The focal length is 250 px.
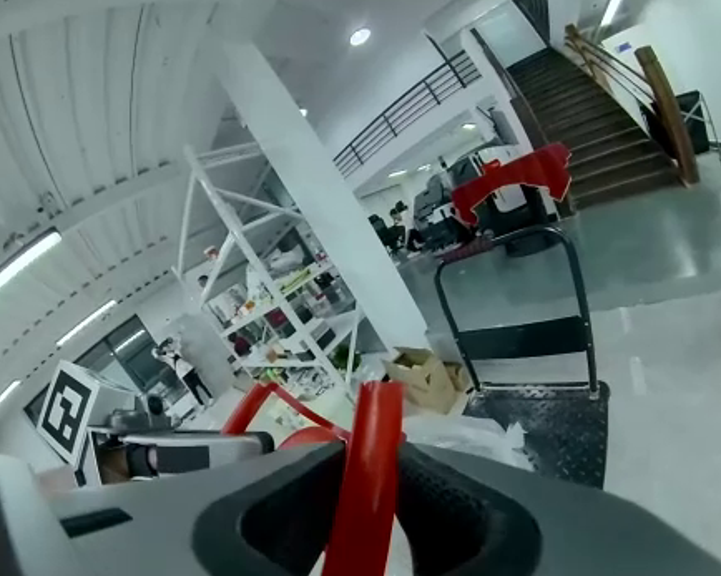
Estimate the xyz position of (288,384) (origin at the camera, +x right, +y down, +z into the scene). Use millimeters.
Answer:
(-764, 989, 2447)

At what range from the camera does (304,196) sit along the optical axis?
1448 mm

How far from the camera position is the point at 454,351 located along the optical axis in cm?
147.4

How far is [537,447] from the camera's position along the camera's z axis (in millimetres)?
638

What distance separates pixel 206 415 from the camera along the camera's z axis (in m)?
3.950

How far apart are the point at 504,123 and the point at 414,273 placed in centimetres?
319.3

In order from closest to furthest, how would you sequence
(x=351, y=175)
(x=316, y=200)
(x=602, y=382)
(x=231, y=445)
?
(x=231, y=445) → (x=602, y=382) → (x=316, y=200) → (x=351, y=175)

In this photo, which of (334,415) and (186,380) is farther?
(186,380)

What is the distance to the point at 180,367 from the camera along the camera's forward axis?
14.303 feet

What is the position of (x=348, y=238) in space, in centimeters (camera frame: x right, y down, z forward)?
(-7.4, -29.5, 148.3)

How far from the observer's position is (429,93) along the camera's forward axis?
5.602m

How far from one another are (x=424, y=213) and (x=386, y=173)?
5717 millimetres

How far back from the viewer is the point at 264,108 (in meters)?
1.329

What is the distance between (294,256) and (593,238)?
2158 millimetres

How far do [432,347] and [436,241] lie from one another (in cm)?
221.9

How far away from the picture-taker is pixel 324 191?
4.731 ft

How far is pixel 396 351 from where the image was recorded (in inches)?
63.00

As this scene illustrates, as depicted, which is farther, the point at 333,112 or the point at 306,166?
the point at 333,112

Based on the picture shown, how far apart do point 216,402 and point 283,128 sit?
199.19 inches

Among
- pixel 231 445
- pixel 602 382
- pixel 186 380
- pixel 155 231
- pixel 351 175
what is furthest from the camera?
pixel 351 175

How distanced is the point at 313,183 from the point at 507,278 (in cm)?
151.4

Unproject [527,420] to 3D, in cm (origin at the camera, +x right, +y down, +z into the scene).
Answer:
(63.6, 49.1, 75.5)

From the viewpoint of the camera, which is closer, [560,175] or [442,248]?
[560,175]
